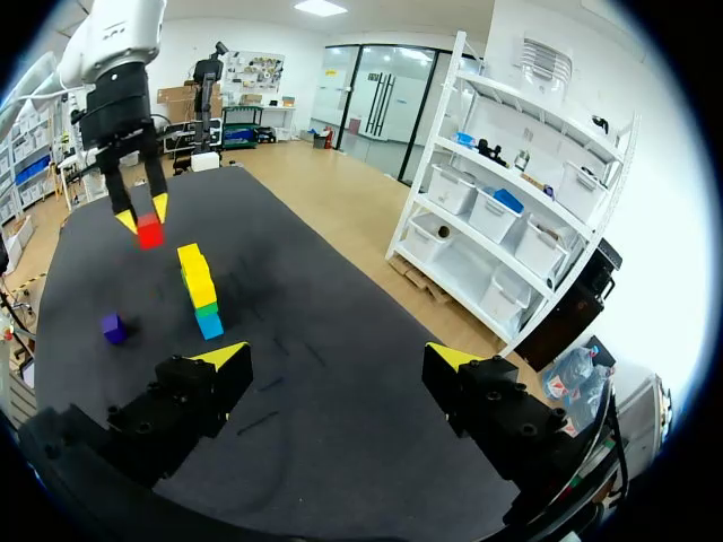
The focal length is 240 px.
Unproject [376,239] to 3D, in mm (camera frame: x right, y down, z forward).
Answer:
(261, -194, 1993)

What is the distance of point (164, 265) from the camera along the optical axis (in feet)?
1.148

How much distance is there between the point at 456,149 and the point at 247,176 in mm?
1154

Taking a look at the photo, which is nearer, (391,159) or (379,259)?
(379,259)

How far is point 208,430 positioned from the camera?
5.2 centimetres

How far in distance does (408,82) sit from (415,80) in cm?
12.0

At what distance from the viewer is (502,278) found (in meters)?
1.303

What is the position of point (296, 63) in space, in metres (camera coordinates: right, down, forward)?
(-0.857, -3.489, 3.026)

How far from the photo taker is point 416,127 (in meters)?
2.855

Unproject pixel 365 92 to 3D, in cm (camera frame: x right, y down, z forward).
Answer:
(32.3, -278.9, 315.8)

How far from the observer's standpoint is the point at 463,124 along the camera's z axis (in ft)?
4.525

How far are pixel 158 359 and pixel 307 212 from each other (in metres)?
1.961

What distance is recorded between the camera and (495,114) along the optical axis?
1.207 m

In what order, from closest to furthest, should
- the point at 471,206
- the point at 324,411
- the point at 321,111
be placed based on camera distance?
the point at 324,411 < the point at 471,206 < the point at 321,111

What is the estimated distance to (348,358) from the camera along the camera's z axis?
31.3 centimetres

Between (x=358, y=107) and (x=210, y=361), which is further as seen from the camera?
(x=358, y=107)

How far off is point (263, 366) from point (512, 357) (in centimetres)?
166.2

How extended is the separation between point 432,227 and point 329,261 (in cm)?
125.1

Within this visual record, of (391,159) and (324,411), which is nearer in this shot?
(324,411)

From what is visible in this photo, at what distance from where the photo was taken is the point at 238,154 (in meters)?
3.018

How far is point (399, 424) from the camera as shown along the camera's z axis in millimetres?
248

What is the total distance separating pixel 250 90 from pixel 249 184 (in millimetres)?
3635

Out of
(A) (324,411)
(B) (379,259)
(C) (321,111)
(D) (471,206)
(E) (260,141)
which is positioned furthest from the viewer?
(C) (321,111)
